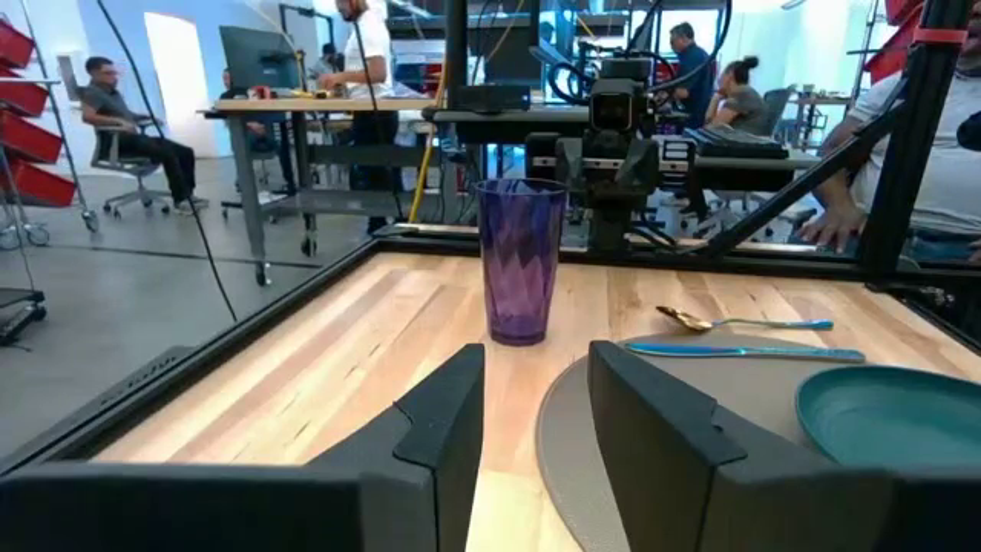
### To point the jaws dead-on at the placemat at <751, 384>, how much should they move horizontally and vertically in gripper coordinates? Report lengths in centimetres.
Right by 22.0 centimetres; down by 18.3 centimetres.

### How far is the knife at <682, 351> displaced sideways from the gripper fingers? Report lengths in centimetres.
Right by 17.8 centimetres.

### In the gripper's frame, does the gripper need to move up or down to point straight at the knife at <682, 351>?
Down.

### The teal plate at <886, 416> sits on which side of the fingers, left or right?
Right.

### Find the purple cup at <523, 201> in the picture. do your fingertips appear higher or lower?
Lower.

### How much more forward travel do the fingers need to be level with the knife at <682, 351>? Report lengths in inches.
Approx. 13.7 inches.

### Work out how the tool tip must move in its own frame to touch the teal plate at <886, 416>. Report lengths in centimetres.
Right by 29.6 centimetres; down by 17.5 centimetres; forward by 23.0 centimetres.

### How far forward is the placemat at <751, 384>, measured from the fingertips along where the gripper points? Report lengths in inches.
Approx. 11.4 inches.

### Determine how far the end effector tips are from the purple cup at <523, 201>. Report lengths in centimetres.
Approx. 35.1 centimetres.

